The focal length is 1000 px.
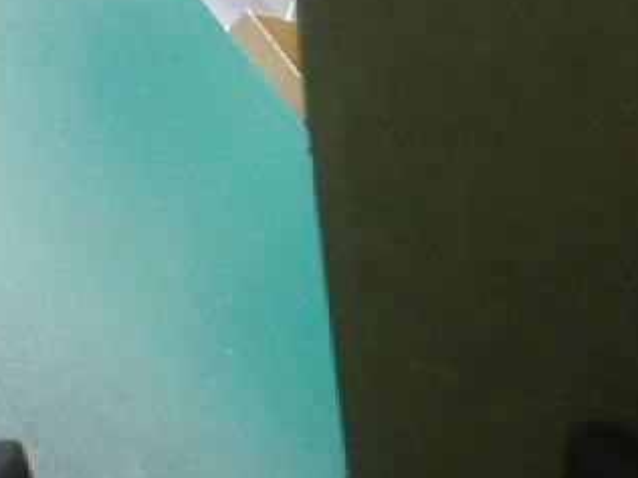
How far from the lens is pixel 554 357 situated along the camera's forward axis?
122mm

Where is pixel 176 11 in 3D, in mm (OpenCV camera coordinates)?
(-91, -146, 635)

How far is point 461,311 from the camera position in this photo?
12.8 centimetres

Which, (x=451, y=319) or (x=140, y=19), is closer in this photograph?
(x=451, y=319)

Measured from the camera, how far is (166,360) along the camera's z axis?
0.405 meters

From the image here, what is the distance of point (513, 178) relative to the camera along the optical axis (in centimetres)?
11.7

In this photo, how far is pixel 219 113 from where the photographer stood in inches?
23.04

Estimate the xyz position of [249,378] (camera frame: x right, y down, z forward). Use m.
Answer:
(-0.031, 0.061, 0.437)

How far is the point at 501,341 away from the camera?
4.97 inches

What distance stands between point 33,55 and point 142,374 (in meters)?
0.185

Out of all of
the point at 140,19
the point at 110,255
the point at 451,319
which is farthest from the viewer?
the point at 140,19

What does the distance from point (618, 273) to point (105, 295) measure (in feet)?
1.044

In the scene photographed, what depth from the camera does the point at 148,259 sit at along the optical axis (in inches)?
17.35

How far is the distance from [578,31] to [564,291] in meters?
0.031

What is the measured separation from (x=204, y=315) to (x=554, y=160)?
0.343 m

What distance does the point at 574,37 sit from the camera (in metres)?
0.106

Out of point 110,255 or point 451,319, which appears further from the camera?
point 110,255

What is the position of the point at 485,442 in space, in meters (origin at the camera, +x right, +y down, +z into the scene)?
(0.022, 0.027, 0.134)

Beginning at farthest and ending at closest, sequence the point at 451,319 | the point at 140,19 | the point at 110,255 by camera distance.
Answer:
the point at 140,19, the point at 110,255, the point at 451,319

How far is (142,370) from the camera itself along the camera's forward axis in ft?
1.288

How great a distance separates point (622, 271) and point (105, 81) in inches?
17.21
